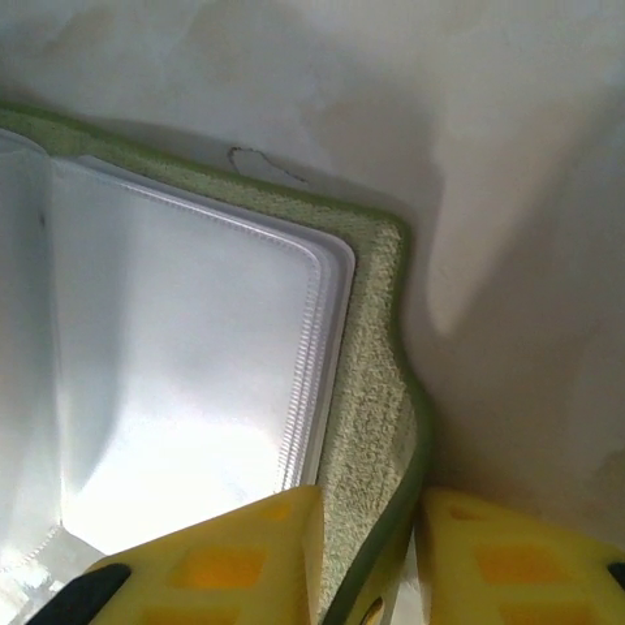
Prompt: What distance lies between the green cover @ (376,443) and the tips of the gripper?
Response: 1.3 centimetres

